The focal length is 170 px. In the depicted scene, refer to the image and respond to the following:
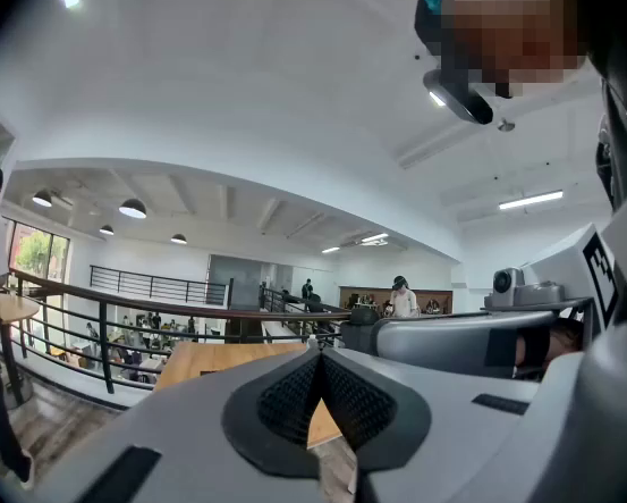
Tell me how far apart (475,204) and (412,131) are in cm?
255.2

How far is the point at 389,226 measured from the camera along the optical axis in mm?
2193

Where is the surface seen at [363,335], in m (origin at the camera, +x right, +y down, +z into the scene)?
(0.506, 0.854, 1.572)

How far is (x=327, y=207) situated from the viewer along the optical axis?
1.840m

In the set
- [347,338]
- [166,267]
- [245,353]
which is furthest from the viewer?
[166,267]

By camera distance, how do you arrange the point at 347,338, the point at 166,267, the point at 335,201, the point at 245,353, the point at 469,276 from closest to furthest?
the point at 245,353
the point at 347,338
the point at 335,201
the point at 469,276
the point at 166,267

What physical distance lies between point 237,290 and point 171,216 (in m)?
3.798

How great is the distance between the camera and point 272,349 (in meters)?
1.161

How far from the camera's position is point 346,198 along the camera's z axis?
1940 mm

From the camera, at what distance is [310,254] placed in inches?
284.65

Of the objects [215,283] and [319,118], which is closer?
[319,118]

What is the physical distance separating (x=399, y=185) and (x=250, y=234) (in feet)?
18.769

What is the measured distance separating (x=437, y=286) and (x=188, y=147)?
5597mm

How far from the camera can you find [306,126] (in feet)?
6.189

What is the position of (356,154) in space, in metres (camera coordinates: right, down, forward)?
(0.587, -1.355, 2.190)

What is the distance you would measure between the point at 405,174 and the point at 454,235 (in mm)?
2030

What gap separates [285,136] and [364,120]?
1.230 metres

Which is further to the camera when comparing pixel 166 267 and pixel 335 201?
pixel 166 267

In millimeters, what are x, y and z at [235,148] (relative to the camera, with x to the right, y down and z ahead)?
(-751, -997, 1450)

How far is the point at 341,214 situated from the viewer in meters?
1.962

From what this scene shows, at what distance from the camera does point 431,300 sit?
156.82 inches

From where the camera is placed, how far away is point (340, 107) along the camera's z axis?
6.313 ft
